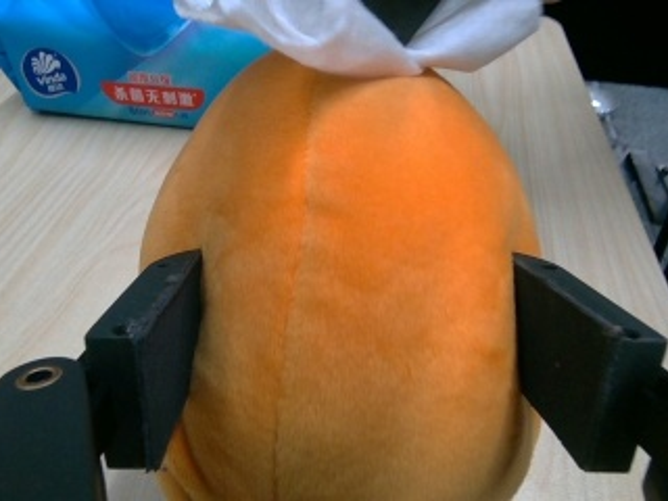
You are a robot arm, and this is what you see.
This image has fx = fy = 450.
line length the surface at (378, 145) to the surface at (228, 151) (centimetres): 2.8
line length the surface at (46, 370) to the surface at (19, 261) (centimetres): 17.3
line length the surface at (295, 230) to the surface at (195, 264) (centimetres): 2.2
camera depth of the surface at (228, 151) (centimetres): 8.5
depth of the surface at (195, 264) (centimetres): 8.3
